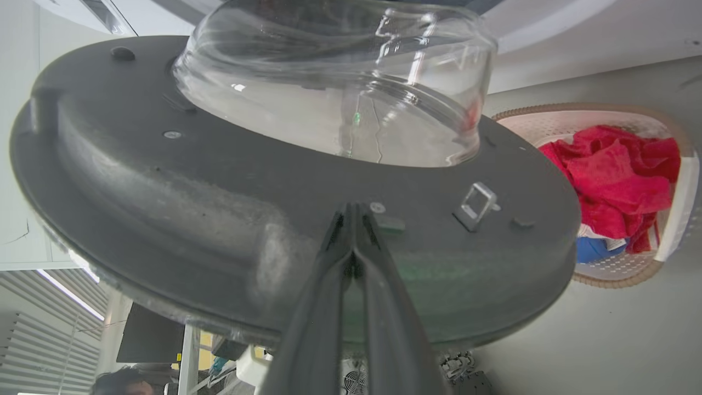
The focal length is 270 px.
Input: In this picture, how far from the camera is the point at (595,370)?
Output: 0.458m
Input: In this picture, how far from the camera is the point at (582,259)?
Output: 0.389m
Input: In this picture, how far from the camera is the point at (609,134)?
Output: 0.369m
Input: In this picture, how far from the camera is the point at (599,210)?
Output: 0.375m
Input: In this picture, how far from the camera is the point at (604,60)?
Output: 0.378m
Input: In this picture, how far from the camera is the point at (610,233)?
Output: 0.362m
